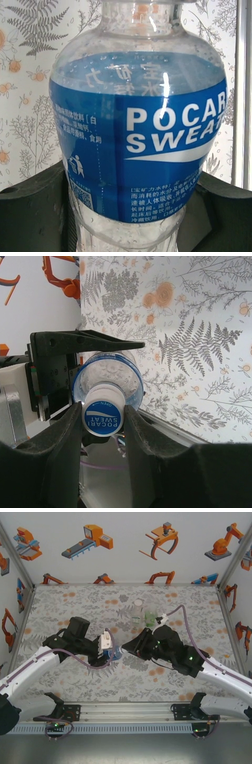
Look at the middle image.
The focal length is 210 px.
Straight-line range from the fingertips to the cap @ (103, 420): 1.4 centimeters.
